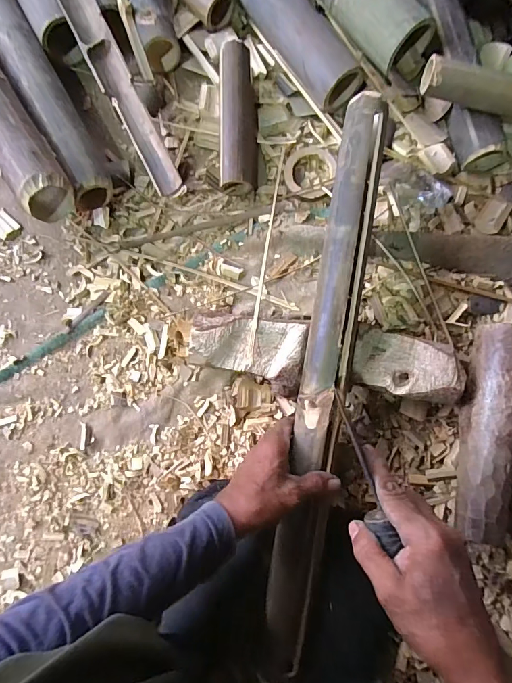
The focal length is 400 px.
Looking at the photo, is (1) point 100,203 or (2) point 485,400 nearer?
(2) point 485,400

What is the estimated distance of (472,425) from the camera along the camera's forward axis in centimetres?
47.3

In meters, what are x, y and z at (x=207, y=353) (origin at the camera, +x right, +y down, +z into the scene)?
(-0.058, 0.014, 0.485)

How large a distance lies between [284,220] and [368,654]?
540 millimetres

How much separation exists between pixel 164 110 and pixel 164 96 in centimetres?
2.4

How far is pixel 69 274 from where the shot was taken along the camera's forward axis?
0.565m

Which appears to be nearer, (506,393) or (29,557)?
(506,393)

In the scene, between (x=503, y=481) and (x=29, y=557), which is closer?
(x=503, y=481)

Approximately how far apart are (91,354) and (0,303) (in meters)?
0.153

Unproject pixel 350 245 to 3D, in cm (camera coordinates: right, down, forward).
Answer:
(10.5, -10.6, 44.7)

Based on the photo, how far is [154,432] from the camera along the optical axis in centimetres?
53.0

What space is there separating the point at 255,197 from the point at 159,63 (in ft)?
0.833

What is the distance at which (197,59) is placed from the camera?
1.938 ft

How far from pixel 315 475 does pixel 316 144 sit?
1.446 ft

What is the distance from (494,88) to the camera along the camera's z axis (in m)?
0.472

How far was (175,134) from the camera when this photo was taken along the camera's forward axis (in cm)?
58.5

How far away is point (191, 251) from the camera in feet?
1.845

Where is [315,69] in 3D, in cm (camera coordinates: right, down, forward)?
(7.8, -35.7, 53.1)

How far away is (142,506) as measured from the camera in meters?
0.517

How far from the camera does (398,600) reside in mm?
310

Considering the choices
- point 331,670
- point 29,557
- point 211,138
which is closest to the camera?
point 331,670

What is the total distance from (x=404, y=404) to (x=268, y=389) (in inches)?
6.80

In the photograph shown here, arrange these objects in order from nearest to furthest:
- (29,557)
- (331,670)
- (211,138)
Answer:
1. (331,670)
2. (29,557)
3. (211,138)
